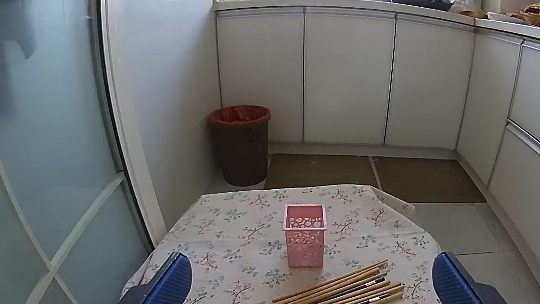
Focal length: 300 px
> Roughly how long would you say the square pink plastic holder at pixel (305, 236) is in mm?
124 millimetres
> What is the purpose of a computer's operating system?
An operating system manages a computer's hardware and provides services to the programs that run on it.
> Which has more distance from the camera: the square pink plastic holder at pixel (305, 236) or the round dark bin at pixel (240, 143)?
the round dark bin
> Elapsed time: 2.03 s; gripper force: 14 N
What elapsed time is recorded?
2.03 s
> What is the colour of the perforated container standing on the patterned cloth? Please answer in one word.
Pink
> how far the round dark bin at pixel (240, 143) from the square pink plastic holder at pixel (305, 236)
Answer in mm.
743 millimetres
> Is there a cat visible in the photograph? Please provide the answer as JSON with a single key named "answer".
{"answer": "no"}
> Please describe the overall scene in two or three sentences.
The scene shows an indoor area resembling a kitchen, with pale cabinets along the walls and mats on the tiled floor. In the foreground, a surface covered with a floral cloth holds a perforated container and a group of thin sticks. A round bin stands in the corner near the cabinets, and a frosted glass panel is visible on the left.
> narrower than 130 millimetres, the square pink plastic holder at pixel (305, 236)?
yes
